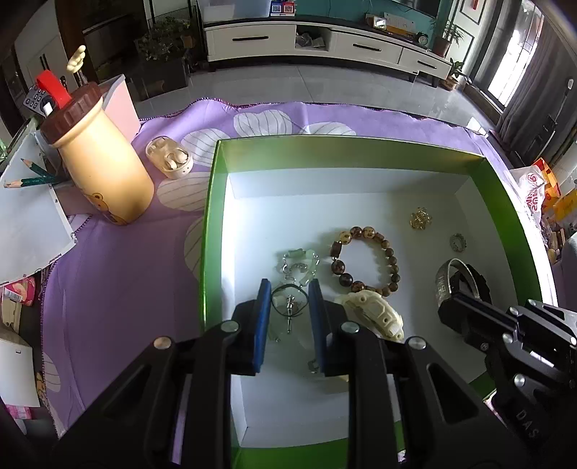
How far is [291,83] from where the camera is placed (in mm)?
1157

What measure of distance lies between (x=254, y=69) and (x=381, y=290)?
5.324 feet

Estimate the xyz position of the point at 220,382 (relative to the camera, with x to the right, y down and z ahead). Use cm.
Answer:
(-2.0, 4.5, 5.1)

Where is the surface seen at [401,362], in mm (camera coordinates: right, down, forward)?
(42, 50, 64)

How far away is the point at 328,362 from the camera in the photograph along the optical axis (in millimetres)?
67

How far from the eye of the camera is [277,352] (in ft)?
0.470

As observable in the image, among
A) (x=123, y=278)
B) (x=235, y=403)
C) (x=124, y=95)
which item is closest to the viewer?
(x=235, y=403)

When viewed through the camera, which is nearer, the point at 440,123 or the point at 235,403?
the point at 235,403

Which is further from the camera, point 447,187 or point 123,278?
point 447,187

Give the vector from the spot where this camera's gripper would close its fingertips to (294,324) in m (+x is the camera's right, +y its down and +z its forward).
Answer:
(0.004, 0.036, 0.023)

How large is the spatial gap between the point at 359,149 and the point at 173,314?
0.650 ft

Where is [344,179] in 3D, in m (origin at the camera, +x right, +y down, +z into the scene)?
(0.051, -0.044, 0.192)

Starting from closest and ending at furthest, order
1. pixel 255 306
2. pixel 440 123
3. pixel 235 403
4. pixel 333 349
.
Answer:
pixel 333 349 → pixel 255 306 → pixel 235 403 → pixel 440 123

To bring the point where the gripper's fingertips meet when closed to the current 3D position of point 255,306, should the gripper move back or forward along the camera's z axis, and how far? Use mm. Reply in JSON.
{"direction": "back", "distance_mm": 35}

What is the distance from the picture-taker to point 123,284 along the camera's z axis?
6.19 inches

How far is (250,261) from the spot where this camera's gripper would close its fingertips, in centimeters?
5.6

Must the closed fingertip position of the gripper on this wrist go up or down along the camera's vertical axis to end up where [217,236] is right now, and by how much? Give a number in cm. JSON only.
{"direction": "up", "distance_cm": 3.0}

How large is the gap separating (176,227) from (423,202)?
10.07 inches

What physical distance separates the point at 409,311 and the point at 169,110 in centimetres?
138.4

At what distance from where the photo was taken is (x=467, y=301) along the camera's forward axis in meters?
0.092

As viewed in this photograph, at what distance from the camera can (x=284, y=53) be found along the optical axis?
118.8 centimetres

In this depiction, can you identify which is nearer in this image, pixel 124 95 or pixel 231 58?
pixel 124 95

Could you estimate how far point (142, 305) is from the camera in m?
0.151

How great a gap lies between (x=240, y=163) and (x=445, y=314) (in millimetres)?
176

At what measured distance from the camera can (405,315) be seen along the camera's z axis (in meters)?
0.158

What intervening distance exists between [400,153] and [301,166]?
0.087m

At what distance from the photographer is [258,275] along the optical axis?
171 mm
